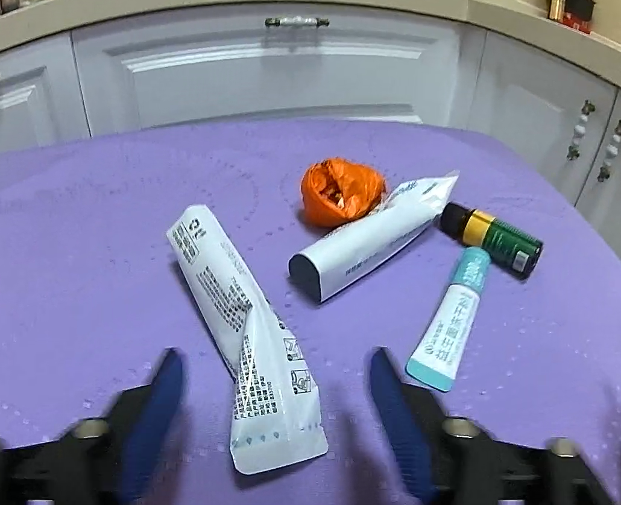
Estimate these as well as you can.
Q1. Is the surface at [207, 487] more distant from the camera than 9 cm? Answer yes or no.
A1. Yes.

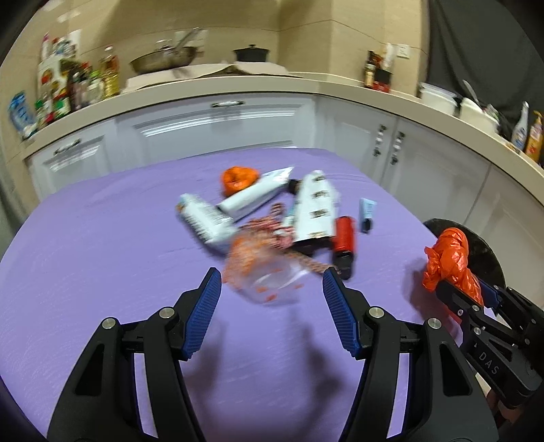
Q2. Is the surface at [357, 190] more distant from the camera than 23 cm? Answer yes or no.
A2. Yes.

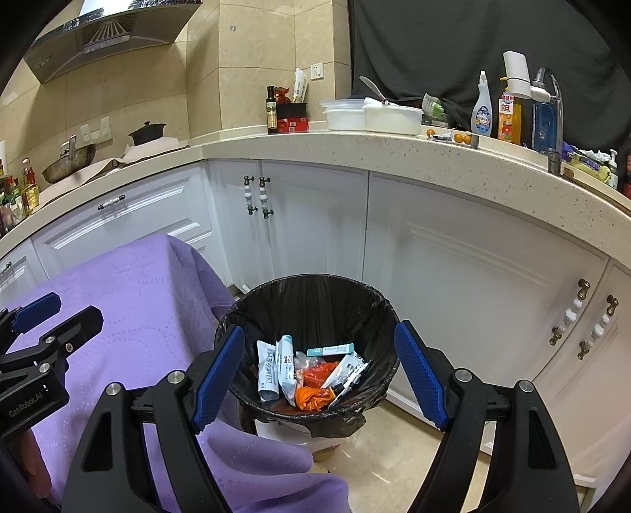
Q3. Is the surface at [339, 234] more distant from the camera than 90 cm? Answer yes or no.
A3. No.

